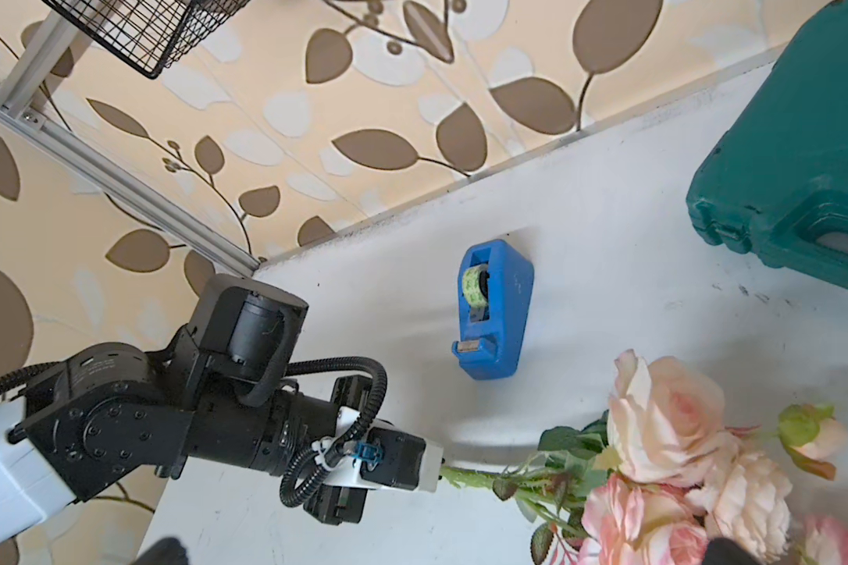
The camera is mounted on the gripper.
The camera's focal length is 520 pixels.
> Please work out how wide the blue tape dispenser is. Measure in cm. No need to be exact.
7cm
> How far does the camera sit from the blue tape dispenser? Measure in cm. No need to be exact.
48cm
